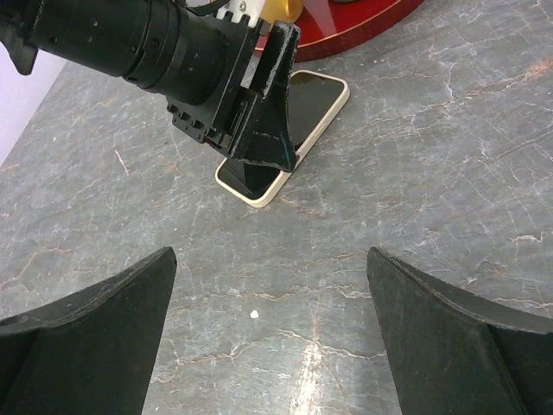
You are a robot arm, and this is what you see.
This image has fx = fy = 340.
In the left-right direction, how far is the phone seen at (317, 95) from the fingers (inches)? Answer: right by 1.8 inches
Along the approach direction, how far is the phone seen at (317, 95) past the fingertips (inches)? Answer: 8.7 inches
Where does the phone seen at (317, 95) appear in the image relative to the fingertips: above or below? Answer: above
